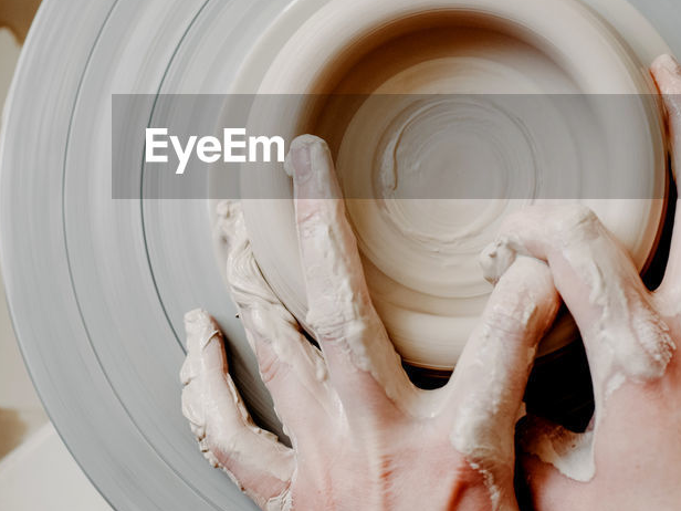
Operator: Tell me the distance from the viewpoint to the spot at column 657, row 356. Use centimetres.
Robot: 34.1
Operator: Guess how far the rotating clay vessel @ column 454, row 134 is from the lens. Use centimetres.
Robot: 38.3
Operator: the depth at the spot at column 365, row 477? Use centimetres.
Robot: 35.5
